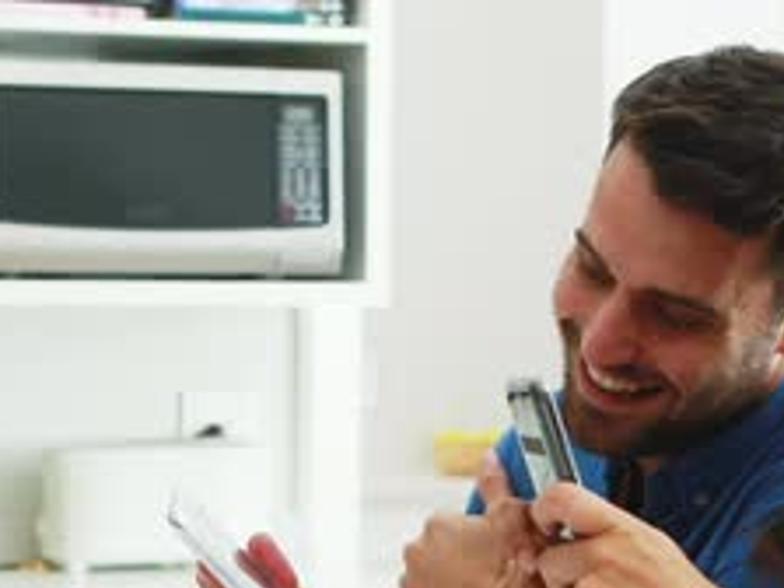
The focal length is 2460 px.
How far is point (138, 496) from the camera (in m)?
3.812
